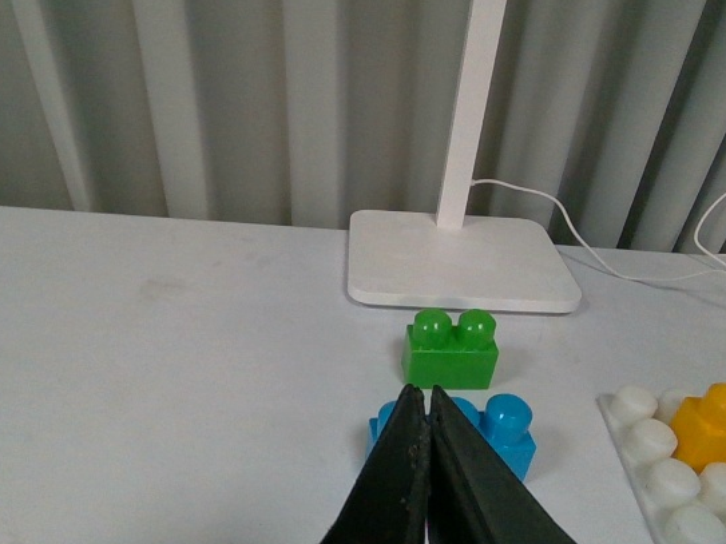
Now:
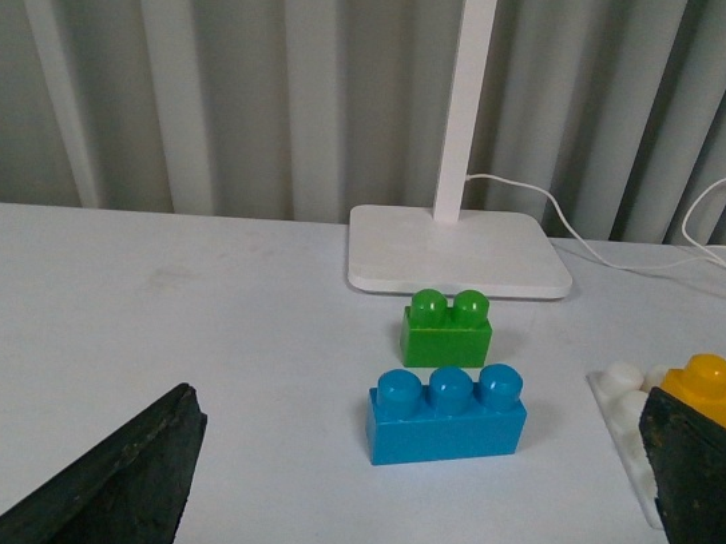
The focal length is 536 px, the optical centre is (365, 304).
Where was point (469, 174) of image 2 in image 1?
[475, 179]
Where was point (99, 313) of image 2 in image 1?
[87, 327]
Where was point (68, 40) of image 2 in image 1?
[57, 36]
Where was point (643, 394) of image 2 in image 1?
[657, 423]
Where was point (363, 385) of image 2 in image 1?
[362, 409]
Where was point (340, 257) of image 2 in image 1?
[339, 266]
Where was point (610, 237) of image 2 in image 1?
[619, 243]
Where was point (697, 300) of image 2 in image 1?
[710, 314]
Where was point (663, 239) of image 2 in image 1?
[674, 246]
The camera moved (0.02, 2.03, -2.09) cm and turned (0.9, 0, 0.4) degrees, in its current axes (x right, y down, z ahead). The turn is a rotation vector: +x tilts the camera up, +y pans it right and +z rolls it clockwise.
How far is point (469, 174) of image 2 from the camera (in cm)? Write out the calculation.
Same point in image 1: (475, 179)
Lens distortion: small
With the camera's turn undone = (475, 179) rotated by (-0.9, 0, -0.4) degrees = (474, 187)
Parallax in y = 187 - 174 = 13 px
Pixels from centre = 187 - 304 = -117 px
Depth = (focal length × move down - pixels from centre × move ahead) / parallax = (536 × 2.03 - (-117) × (-2.09)) / 13 = (1088.08 - 244.53) / 13 = 843.55 / 13 = 64.9 cm
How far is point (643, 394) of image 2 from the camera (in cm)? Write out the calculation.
Same point in image 1: (657, 423)
Lens distortion: small
With the camera's turn undone = (657, 423) rotated by (-0.9, 0, -0.4) degrees = (659, 430)
Parallax in y = 430 - 394 = 36 px
Pixels from centre = 430 - 304 = 126 px
Depth = (focal length × move down - pixels from centre × move ahead) / parallax = (536 × 2.03 - 126 × (-2.09)) / 36 = (1088.08 - (-263.34)) / 36 = 1351.42 / 36 = 37.5 cm
